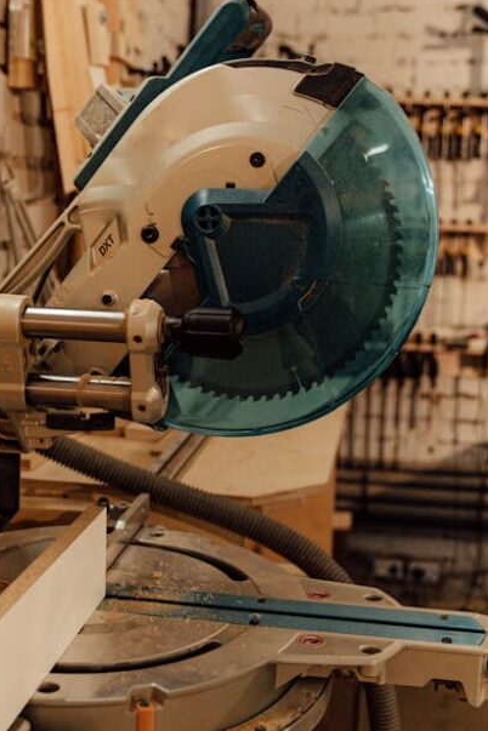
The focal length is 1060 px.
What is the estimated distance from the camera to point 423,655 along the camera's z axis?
1.11 meters

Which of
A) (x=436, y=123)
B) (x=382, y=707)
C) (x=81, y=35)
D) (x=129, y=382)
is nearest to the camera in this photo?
(x=129, y=382)

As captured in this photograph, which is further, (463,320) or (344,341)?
(463,320)

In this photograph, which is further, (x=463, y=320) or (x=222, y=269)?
(x=463, y=320)

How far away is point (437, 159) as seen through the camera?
417cm

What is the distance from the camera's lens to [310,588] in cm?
131

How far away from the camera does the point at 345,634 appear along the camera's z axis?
3.78 ft

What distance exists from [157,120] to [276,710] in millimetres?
654

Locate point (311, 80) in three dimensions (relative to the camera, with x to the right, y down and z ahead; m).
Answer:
(0.08, -0.32, 1.17)

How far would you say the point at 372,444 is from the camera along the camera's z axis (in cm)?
435

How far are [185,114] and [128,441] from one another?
1193 mm

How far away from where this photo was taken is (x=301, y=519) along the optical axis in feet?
8.66

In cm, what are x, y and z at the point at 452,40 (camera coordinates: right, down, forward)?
(82, -128, 415)

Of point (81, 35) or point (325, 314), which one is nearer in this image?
point (325, 314)

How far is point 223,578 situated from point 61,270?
17.6 inches

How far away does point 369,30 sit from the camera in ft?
13.7

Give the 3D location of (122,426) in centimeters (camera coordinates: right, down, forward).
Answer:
(-27, 13, 234)

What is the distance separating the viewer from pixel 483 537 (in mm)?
4326

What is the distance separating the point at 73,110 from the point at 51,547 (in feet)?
5.00

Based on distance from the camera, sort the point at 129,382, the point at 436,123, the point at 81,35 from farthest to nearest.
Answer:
the point at 436,123
the point at 81,35
the point at 129,382

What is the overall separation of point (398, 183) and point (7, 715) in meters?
0.70

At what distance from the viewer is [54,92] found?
2346 millimetres

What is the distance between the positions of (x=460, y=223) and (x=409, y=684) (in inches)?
125
